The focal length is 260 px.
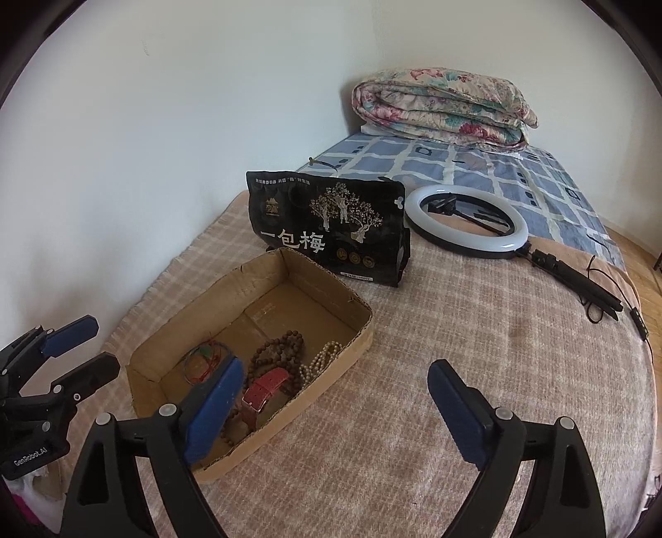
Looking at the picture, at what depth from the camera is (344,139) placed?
95.8cm

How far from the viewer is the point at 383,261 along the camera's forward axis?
30.6cm

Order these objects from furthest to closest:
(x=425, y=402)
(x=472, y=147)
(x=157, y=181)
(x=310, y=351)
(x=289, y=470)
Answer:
(x=472, y=147)
(x=157, y=181)
(x=310, y=351)
(x=425, y=402)
(x=289, y=470)

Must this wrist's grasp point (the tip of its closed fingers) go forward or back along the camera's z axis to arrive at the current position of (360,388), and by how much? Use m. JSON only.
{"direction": "forward", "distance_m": 0.123}

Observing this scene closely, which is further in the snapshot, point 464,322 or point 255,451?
point 464,322

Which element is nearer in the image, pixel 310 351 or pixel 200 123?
pixel 310 351

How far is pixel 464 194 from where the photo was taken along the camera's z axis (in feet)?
1.629

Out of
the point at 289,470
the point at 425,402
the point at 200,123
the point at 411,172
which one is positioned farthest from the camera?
the point at 411,172

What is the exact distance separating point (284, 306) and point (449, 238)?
0.877 ft

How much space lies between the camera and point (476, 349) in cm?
26.0

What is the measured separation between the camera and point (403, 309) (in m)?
0.315

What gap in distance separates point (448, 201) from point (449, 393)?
47.7cm

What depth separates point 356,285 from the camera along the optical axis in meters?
0.353

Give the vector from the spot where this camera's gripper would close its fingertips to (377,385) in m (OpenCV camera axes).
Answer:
(0.045, 0.066, 0.123)

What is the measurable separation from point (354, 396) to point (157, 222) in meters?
0.464

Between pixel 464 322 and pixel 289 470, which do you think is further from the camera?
pixel 464 322

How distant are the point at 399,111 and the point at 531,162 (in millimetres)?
591

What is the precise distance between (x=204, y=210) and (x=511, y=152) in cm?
108.7

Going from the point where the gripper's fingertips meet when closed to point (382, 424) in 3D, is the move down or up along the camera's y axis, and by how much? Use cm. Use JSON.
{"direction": "down", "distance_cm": 9.7}

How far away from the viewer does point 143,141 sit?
0.306 meters

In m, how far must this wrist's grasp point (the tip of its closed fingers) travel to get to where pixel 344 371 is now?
0.141

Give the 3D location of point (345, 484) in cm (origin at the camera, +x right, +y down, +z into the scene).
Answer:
(1.1, 18.2, 18.5)

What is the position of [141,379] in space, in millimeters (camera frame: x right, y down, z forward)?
(-235, 112, 233)

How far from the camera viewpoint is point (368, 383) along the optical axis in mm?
255

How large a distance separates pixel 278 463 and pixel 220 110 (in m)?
0.646

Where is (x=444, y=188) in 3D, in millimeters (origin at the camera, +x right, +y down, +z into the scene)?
(246, -222, 497)

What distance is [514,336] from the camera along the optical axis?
0.261m
